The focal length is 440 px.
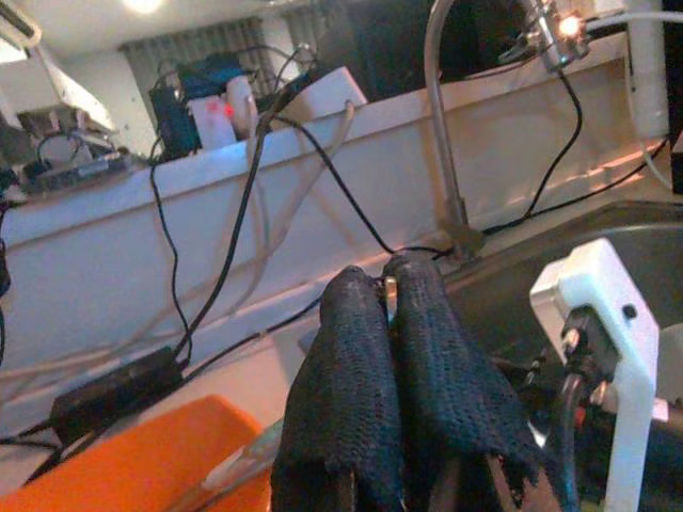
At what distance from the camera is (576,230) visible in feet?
1.911

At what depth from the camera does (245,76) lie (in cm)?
50.9

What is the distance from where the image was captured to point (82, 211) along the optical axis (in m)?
0.446

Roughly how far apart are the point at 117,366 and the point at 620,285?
508mm

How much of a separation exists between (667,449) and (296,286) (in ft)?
1.484

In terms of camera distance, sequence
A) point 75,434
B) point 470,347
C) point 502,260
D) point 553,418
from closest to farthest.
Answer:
point 470,347
point 553,418
point 75,434
point 502,260

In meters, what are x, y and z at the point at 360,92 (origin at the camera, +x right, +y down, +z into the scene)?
(0.018, -0.195, 0.507)

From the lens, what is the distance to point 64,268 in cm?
45.8

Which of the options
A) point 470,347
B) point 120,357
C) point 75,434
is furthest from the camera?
point 120,357

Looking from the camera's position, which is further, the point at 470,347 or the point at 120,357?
the point at 120,357

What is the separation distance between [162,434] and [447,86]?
1.644 ft

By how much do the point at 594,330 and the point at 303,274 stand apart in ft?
1.444

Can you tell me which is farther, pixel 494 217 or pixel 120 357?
pixel 494 217

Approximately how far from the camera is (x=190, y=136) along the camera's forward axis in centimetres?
52.7

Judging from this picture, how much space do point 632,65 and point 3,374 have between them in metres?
0.871

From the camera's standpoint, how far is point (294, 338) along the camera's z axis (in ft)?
1.690

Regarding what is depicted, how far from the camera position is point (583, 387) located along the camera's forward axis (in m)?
0.133

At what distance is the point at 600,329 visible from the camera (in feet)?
0.472

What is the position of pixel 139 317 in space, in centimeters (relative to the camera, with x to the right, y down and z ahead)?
(-23.6, 6.8, 49.5)

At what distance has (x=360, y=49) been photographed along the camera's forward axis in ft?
2.024

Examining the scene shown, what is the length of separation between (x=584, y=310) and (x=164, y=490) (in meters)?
0.285

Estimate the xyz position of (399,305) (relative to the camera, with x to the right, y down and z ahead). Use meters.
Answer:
(0.010, 0.009, 0.082)

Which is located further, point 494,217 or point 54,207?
point 494,217
